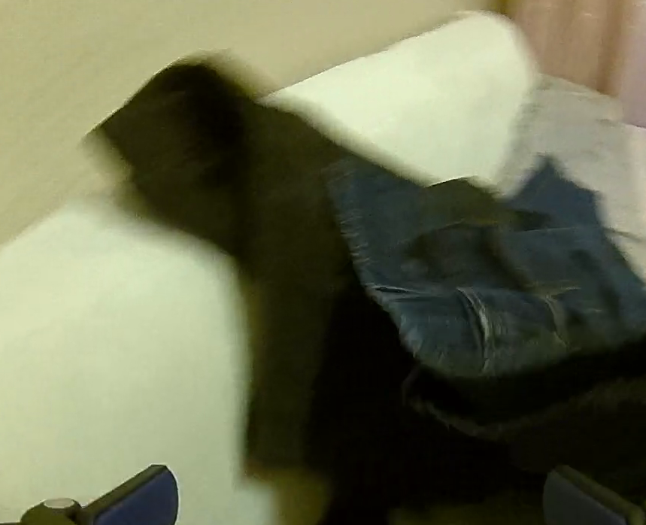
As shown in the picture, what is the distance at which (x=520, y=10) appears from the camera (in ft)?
4.715

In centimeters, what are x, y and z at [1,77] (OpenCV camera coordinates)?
(-15.1, -9.1, 22.6)

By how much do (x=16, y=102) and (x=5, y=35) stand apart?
0.034 meters

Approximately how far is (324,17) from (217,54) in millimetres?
186

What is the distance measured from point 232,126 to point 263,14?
0.209m

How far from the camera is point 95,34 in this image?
274 millimetres

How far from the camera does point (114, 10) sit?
11.11 inches

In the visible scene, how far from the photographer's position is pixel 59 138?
26.9cm

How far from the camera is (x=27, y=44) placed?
23.4cm

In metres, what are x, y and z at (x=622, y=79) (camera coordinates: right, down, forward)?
(0.819, -0.546, 1.380)

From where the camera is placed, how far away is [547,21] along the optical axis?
143.1 centimetres

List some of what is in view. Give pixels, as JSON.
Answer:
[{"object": "black cloth", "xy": [287, 280]}, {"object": "jeans", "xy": [498, 288]}]

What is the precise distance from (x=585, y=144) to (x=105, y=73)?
0.814m

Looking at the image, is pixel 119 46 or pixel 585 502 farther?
pixel 119 46

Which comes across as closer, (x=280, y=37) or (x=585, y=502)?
(x=585, y=502)

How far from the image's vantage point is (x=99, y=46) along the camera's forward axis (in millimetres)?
279

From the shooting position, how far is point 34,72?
24.3 cm
